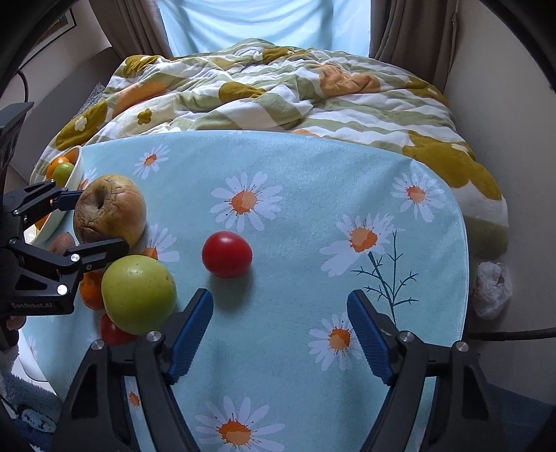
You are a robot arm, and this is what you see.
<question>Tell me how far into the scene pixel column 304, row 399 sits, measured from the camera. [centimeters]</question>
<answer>10.7 centimeters</answer>
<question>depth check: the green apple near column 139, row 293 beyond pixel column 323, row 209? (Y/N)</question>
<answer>N</answer>
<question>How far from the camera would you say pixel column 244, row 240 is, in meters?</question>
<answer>0.137 meters</answer>
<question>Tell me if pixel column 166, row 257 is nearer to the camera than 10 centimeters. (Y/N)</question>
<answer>N</answer>
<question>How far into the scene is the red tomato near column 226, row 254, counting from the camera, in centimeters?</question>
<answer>12.9 centimeters</answer>
